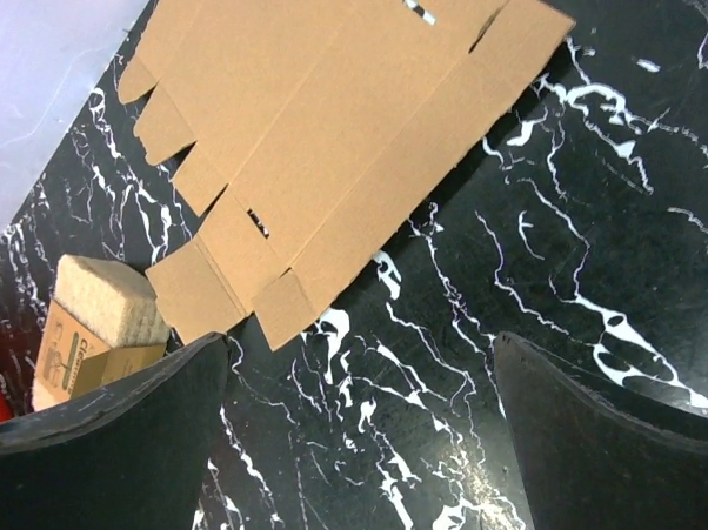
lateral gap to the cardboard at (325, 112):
2.6 centimetres to the left.
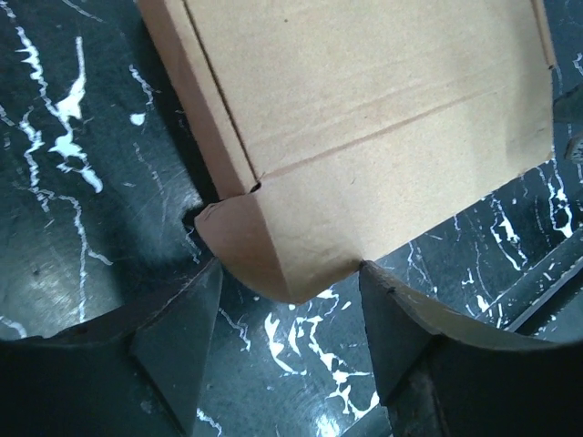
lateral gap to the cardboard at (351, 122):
2.5 centimetres to the right.
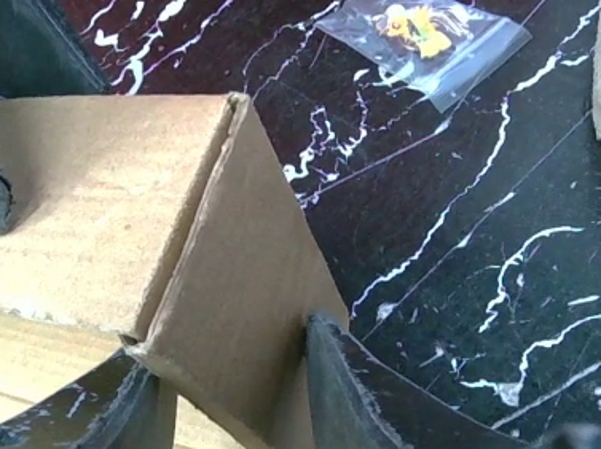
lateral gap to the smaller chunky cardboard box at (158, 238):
1.4 centimetres to the left.
